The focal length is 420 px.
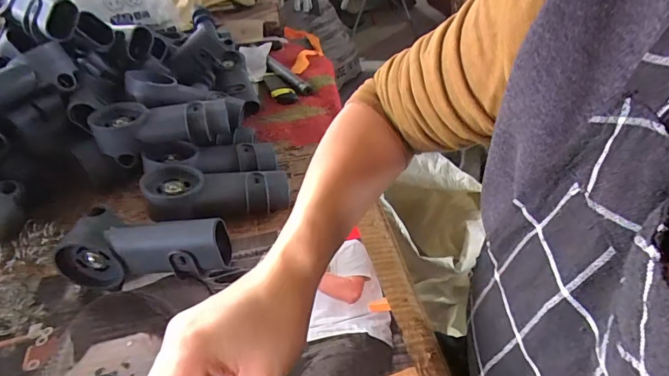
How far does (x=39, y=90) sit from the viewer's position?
515mm

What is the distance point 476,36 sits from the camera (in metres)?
0.262

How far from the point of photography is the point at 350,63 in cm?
276.3

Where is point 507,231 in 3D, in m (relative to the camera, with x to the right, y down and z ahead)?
(0.097, 0.024, 0.235)

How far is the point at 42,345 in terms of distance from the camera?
37.3 cm

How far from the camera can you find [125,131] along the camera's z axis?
49.7 centimetres

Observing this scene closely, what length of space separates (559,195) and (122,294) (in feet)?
1.304

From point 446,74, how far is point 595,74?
11.0 centimetres

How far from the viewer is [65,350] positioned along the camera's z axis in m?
0.369

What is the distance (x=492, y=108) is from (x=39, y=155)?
1.832 feet

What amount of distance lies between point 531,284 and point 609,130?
0.267 ft

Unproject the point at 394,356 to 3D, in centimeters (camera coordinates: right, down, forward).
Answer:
(5.0, 14.0, 34.6)

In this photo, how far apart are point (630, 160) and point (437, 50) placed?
0.509 feet

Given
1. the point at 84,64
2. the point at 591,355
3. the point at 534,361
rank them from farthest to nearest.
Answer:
the point at 84,64, the point at 534,361, the point at 591,355

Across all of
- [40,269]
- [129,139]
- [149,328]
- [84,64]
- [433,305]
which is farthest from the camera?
[433,305]

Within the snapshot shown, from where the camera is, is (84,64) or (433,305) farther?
(433,305)

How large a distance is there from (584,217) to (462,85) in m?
0.125

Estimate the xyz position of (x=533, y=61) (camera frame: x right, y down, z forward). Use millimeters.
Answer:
(96, -61, 202)

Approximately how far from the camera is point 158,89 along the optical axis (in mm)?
568

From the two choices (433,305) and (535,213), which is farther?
(433,305)

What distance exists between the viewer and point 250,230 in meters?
0.481

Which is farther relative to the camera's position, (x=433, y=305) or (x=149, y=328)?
(x=433, y=305)

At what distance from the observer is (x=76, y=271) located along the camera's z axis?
0.414 m
